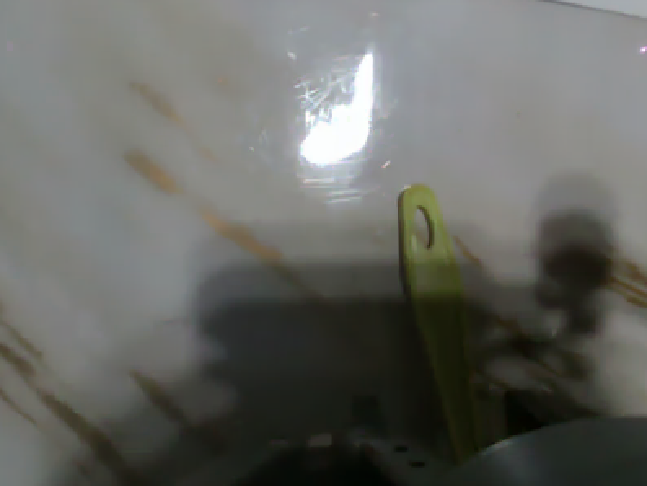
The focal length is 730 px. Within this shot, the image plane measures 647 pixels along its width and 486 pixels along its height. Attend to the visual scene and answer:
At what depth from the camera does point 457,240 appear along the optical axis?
246 millimetres

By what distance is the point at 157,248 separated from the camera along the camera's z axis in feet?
0.787

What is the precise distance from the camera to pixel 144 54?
0.236 meters

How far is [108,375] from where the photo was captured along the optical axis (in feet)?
0.793

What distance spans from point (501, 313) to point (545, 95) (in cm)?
7.4

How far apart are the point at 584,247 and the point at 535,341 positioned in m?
0.036

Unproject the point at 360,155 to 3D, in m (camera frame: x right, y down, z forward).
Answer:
(0.012, -0.029, 0.242)

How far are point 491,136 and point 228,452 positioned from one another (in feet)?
0.447

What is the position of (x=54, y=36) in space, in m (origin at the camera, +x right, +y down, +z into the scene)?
(-0.085, -0.065, 0.234)

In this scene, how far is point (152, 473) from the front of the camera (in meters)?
0.244

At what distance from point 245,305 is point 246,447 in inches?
1.87

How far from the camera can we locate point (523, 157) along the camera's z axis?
0.805 feet

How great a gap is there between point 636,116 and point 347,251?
106mm

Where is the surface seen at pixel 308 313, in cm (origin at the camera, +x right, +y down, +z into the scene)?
(-0.5, 2.4, 24.4)

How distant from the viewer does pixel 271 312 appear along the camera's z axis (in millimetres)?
243

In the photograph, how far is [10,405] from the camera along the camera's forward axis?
0.240 m

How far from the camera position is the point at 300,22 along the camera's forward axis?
238mm

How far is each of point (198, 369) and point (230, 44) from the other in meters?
0.106
